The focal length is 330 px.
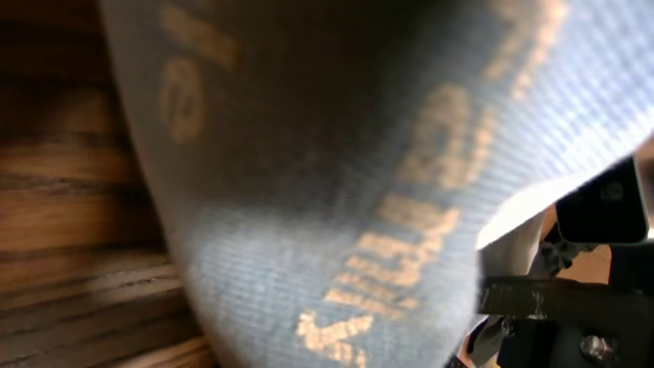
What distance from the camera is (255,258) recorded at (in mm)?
70

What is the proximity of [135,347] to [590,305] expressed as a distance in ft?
0.404

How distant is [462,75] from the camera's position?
0.184 ft

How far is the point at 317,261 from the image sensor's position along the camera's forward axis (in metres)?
0.071

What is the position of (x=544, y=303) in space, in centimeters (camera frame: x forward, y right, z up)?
(10.3, 6.8, -3.7)

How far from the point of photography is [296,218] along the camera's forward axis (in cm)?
6.7

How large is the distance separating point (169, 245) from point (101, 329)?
0.022 metres

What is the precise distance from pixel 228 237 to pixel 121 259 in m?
0.020

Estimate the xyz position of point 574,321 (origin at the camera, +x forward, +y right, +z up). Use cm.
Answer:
(9.8, 7.4, -4.1)

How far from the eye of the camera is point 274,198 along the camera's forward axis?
0.065 metres

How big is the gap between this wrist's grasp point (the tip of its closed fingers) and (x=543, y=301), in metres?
0.069

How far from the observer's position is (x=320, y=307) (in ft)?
0.250

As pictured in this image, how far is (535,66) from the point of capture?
5.7 cm

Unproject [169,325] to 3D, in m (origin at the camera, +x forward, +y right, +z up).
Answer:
(0.076, -0.037, -0.033)

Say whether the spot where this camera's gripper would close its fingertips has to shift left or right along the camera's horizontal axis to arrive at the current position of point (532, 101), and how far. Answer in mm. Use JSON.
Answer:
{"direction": "right", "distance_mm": 38}

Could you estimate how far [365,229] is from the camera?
0.069 m

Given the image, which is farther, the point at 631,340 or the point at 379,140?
the point at 631,340

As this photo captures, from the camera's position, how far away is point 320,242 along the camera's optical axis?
2.73 inches

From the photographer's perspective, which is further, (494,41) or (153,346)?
(153,346)

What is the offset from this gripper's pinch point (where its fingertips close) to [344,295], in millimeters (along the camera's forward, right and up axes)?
(-19, 5, 8)

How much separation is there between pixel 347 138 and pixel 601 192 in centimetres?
13.4

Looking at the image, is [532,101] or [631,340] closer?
[532,101]

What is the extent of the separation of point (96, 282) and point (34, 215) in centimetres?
1.7

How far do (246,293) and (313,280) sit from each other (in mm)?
15
